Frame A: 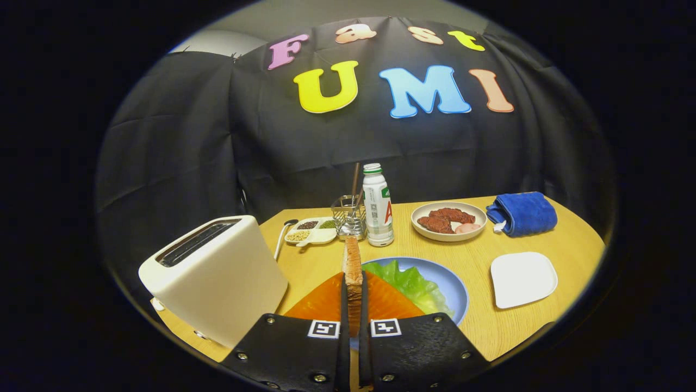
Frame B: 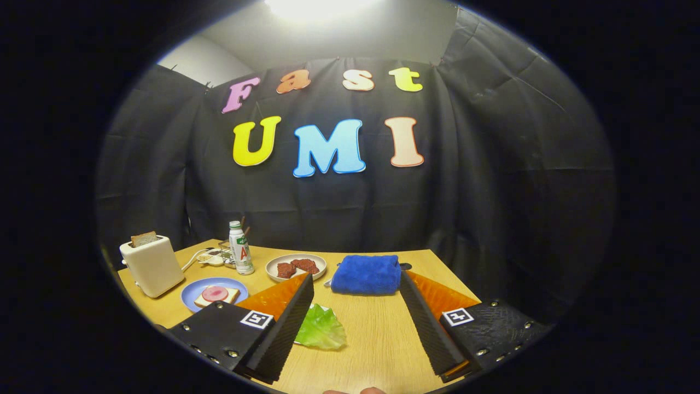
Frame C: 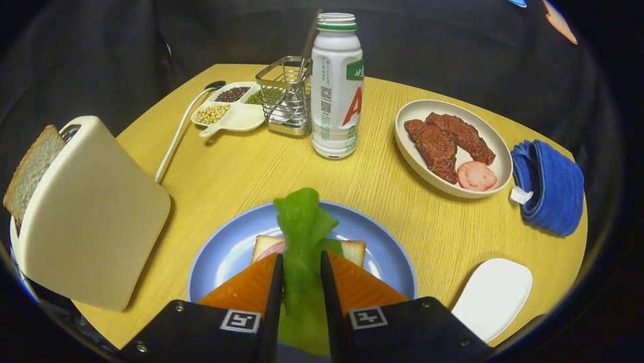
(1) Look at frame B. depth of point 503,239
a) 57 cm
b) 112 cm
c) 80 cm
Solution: a
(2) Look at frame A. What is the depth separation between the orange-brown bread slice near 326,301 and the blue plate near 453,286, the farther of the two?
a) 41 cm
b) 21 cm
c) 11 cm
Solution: c
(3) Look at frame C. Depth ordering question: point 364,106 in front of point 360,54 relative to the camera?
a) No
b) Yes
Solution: a
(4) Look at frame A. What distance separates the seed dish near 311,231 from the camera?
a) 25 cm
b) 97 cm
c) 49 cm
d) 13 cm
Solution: c
